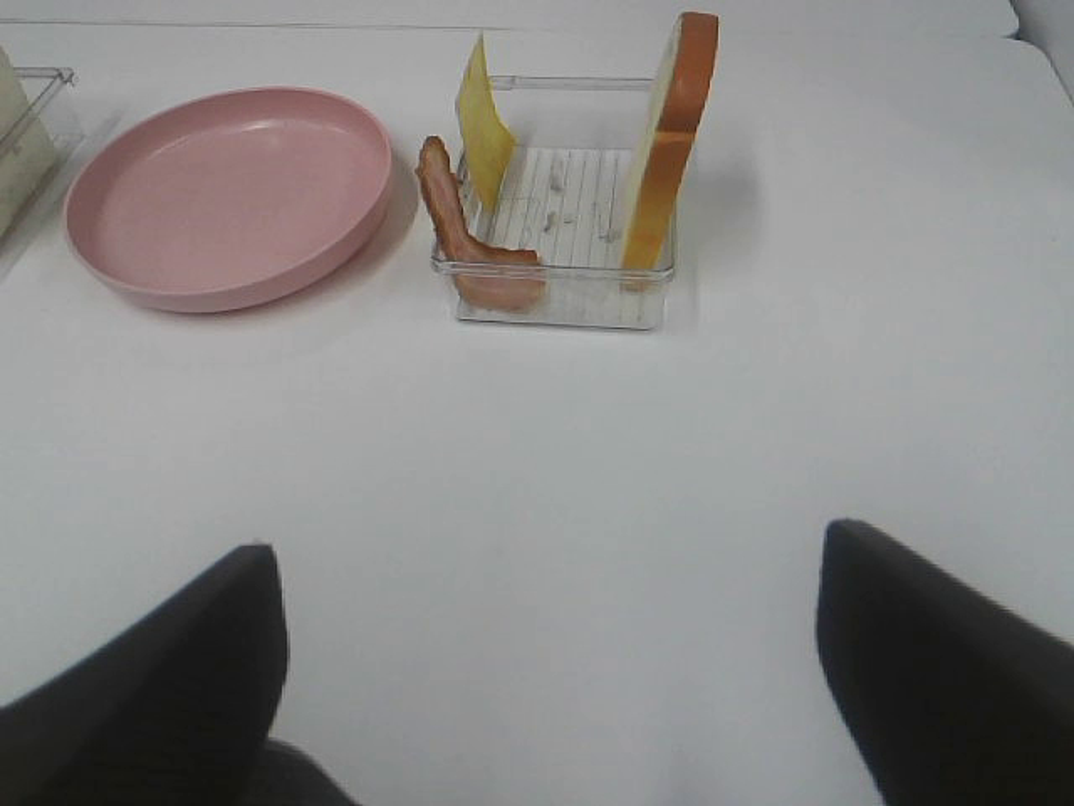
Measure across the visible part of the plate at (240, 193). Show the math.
Actual size: about 19.8 cm
Edges: (67, 233), (390, 169)
Size in the image = sqrt((390 - 67)^2 + (233 - 169)^2) = 329 px
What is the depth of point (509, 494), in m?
0.412
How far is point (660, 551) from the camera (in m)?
0.388
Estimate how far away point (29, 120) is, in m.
0.578
